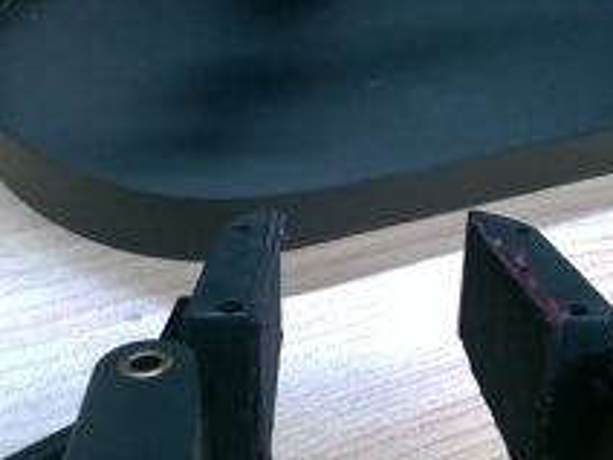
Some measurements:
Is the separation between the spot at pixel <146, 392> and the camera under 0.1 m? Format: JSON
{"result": true}
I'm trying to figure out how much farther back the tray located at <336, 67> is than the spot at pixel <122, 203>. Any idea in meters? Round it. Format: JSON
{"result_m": 0.07}
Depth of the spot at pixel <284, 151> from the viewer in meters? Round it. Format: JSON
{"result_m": 0.20}
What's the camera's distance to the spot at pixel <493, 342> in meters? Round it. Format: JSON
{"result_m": 0.09}
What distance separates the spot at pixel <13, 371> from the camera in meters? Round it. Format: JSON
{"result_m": 0.15}
